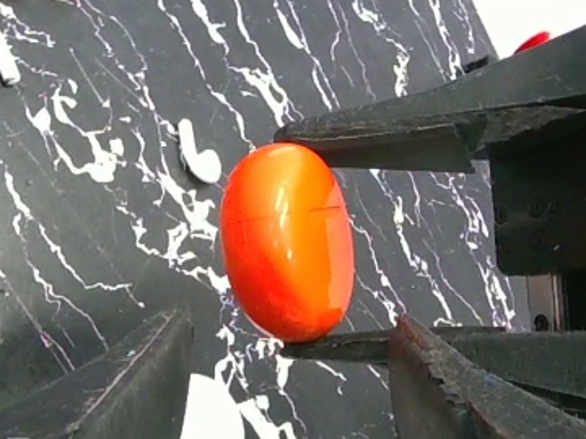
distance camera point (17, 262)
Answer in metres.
About 0.229 m
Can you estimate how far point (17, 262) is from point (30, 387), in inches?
About 1.8 in
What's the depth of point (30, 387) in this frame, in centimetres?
About 21.9 cm
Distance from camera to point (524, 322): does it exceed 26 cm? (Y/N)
Y
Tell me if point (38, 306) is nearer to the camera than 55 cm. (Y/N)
Y
